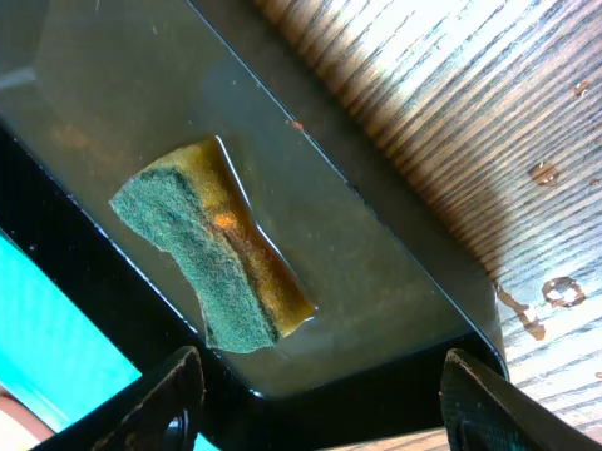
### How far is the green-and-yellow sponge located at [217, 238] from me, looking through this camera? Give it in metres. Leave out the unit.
0.168

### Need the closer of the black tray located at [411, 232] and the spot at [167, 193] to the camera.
black tray located at [411, 232]

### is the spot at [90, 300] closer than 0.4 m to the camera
yes

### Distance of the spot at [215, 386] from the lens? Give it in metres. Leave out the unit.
0.254

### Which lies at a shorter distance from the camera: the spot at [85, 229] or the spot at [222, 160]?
spot at [222, 160]

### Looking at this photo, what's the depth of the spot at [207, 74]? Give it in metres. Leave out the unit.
0.163

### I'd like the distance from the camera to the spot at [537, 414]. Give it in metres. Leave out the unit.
0.062

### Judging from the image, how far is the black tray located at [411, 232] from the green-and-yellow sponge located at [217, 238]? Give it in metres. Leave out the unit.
0.081

